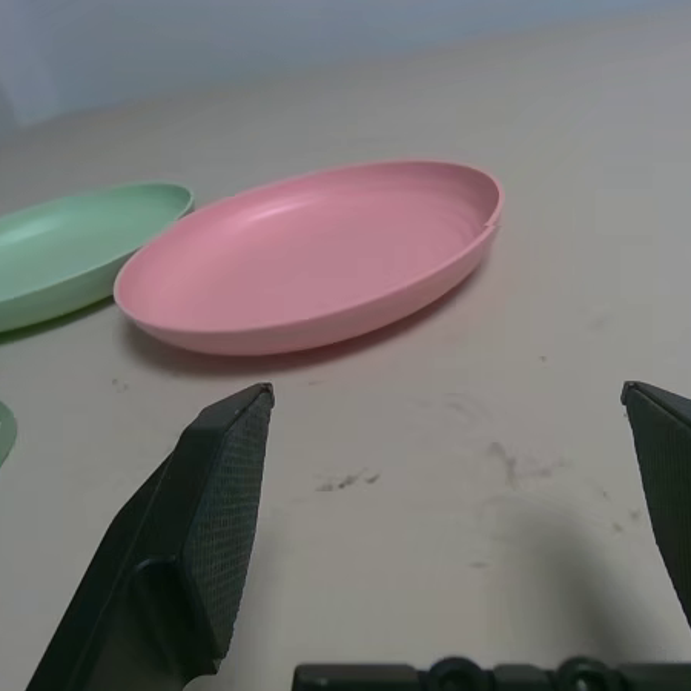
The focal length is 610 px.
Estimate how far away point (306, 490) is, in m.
0.193
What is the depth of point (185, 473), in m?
0.095
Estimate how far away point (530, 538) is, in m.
0.165
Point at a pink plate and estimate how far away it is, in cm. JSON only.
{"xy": [312, 260], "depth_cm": 32.1}
